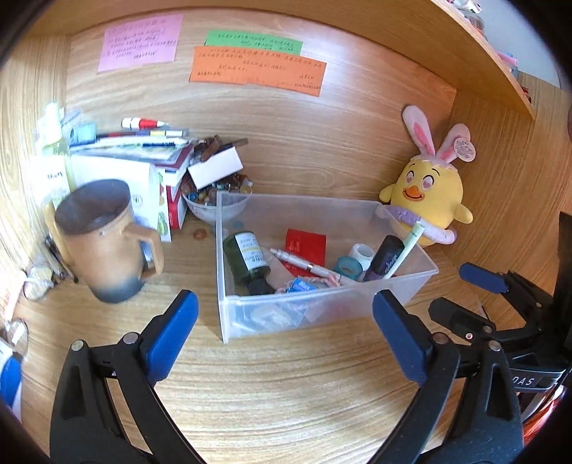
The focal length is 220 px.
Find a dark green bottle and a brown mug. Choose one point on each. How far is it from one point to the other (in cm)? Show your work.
Dark green bottle: pixel (249, 266), depth ≈ 22.2 cm
Brown mug: pixel (102, 234), depth ≈ 13.9 cm
Offset in the image plane ≈ 12.4 cm
Depth offset = 22.2 - 13.9 = 8.3 cm
Total distance = √(offset in the image plane² + depth offset²) = √(12.4² + 8.3²) = 14.9 cm
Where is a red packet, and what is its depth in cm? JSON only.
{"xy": [308, 245], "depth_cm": 29.5}
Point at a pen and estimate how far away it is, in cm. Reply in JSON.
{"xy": [282, 255], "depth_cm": 27.1}
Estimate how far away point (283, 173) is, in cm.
39.0
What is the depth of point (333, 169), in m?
0.405
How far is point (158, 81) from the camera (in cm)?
24.0
